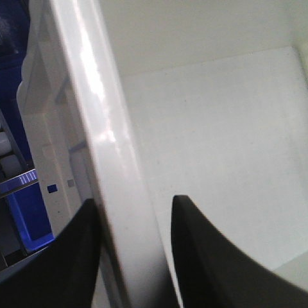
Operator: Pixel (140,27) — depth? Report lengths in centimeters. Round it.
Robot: Close to 21 centimeters.
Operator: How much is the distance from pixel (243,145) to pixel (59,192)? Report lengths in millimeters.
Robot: I'd say 230 millimeters.
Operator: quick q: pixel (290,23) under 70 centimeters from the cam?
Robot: Yes
